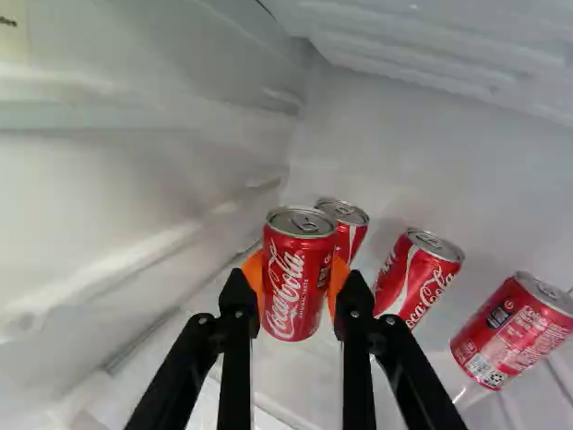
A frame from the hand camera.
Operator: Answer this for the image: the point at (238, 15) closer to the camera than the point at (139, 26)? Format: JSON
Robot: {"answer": false}
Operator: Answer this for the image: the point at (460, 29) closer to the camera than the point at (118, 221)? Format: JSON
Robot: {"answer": true}
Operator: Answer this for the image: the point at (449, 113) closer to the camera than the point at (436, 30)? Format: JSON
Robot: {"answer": false}
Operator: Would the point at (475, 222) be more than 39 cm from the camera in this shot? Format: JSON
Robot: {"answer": false}
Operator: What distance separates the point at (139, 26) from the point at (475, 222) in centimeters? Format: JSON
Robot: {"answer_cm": 32.1}
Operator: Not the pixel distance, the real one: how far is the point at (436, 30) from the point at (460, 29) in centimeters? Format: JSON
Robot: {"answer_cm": 1.1}
